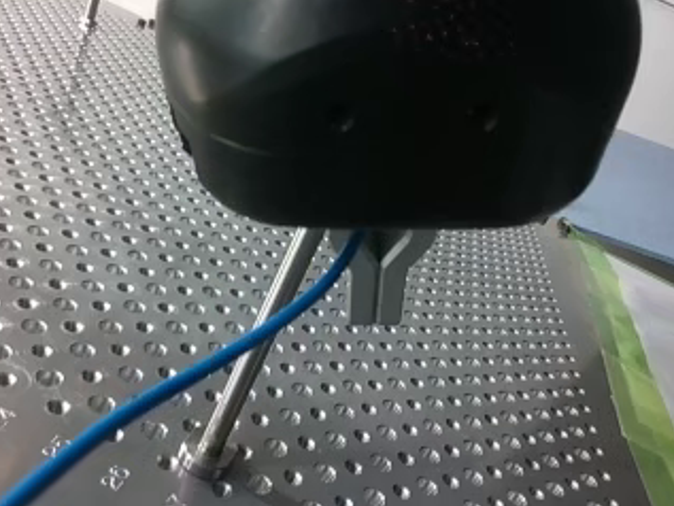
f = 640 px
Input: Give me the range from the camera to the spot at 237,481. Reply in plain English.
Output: Along the camera's viewing axis, the spot at 237,481 is 21.3 centimetres out.
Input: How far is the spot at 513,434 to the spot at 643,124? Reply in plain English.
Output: The 3D distance between the spot at 513,434 and the spot at 643,124 comes to 119.3 centimetres.
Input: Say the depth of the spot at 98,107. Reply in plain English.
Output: Looking through the camera, the spot at 98,107 is about 47.2 centimetres away.
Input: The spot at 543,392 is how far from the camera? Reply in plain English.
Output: Looking through the camera, the spot at 543,392 is about 36.6 centimetres away.
